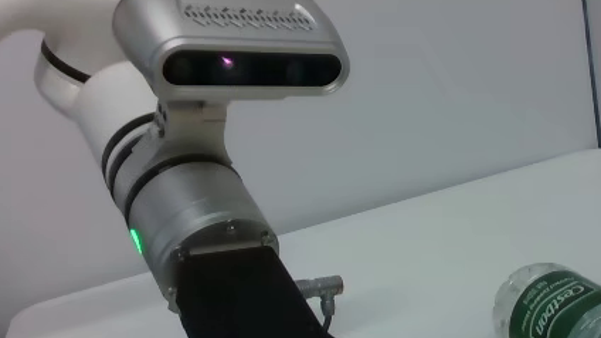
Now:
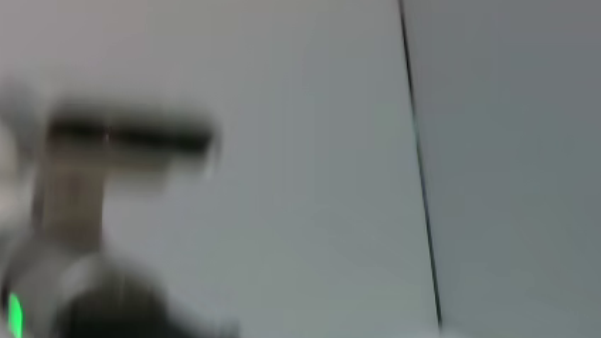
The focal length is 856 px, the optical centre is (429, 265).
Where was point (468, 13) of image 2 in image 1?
out of view
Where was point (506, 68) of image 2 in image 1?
out of view
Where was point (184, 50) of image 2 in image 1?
out of view
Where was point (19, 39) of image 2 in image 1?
out of view
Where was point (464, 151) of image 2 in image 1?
out of view
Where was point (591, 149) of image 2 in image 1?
out of view
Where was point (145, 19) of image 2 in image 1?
out of view
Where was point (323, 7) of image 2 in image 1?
out of view
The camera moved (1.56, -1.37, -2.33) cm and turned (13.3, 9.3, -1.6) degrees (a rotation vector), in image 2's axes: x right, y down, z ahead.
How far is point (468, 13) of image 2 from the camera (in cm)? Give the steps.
Match in image 1: out of view, so can't triangulate
Estimated depth ~ 76.0 cm
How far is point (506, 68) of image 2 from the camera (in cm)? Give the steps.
Match in image 1: out of view, so can't triangulate
Estimated depth ~ 72.5 cm
